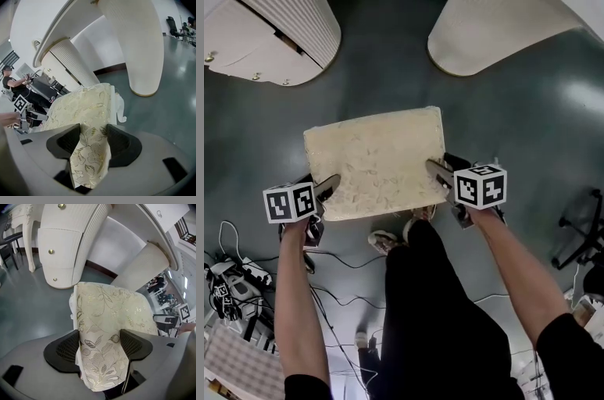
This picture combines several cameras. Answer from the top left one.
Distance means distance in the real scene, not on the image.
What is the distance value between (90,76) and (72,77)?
0.672ft

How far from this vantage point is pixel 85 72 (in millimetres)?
580

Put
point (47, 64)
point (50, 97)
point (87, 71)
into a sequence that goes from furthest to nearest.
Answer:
point (50, 97) > point (87, 71) > point (47, 64)

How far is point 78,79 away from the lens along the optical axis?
0.56m

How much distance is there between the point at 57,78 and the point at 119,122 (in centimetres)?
73.2

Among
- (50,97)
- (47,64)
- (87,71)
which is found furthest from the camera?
(50,97)

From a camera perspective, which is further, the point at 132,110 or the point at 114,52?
the point at 114,52

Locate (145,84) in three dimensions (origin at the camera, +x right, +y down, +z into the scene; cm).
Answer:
(35.4, -10.1, 36.4)

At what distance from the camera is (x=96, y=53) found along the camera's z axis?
0.72 metres

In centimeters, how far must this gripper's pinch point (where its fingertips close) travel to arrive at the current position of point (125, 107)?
48.0

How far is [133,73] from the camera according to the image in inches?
15.02

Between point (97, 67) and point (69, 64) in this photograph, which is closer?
point (69, 64)

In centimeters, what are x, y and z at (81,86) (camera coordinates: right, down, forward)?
(-17.9, -12.9, 61.5)

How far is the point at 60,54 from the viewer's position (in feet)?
1.17

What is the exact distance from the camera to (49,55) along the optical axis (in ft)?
1.05

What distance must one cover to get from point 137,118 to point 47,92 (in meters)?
2.17

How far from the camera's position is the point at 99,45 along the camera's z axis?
1.979ft

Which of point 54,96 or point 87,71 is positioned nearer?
point 87,71

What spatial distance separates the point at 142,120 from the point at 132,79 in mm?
336

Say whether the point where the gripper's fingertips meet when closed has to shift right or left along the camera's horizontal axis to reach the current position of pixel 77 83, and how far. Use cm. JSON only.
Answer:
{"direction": "left", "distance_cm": 20.1}

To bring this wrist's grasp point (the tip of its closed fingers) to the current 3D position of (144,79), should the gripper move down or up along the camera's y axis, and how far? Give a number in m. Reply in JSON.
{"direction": "up", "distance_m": 0.175}

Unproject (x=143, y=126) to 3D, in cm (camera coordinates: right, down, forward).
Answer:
(33.6, 21.2, 35.2)

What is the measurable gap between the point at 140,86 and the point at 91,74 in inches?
20.50

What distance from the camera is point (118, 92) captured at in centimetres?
62.9

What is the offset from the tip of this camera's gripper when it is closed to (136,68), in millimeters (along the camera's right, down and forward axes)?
(280, -246, 220)

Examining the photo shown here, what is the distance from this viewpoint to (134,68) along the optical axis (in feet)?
1.12

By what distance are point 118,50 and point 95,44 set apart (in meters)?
0.32
